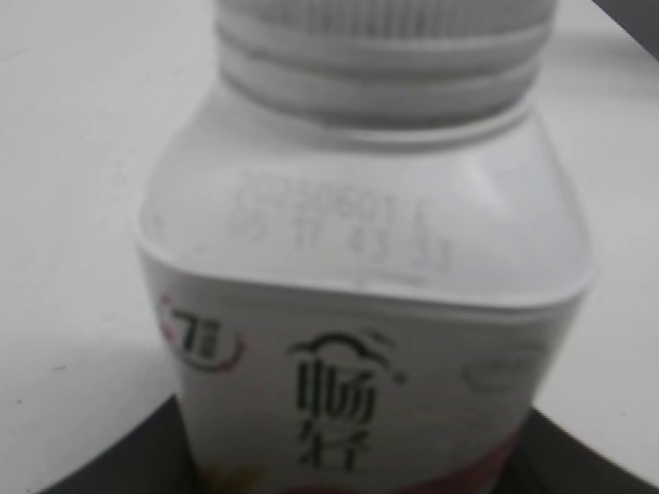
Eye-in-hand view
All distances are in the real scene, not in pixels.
* **range the spot at pixel (67, 380) to the spot at pixel (654, 368):** 164 millimeters
* **camera proximity the spot at pixel (574, 140) vs the spot at pixel (654, 368):** the spot at pixel (654, 368)
* **the spot at pixel (630, 309) distance from lens:** 167 millimeters
* **the spot at pixel (67, 380) observed depth:** 137 millimeters
* **depth of the spot at pixel (601, 289):** 174 millimeters
* **closer one (the spot at pixel (552, 459), the spot at pixel (19, 352)):** the spot at pixel (552, 459)
